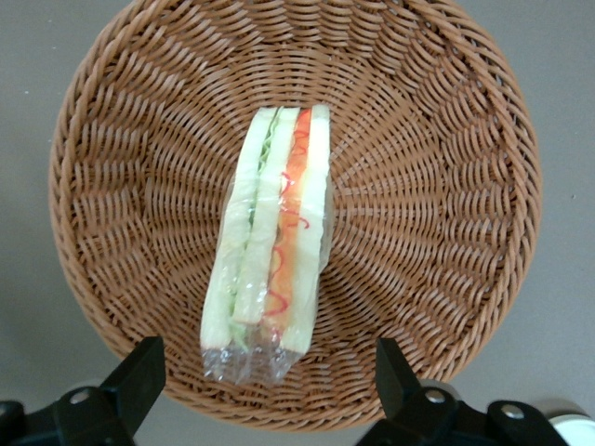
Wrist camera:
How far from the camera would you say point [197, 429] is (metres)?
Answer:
~0.307 m
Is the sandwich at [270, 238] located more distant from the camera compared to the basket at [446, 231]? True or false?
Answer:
false
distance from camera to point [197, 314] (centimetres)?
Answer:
~27.3 cm
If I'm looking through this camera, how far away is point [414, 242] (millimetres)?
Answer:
~254 mm
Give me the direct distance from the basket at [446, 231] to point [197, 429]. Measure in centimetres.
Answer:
~26.2 cm
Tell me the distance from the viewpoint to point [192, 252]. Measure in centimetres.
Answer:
~26.3 cm
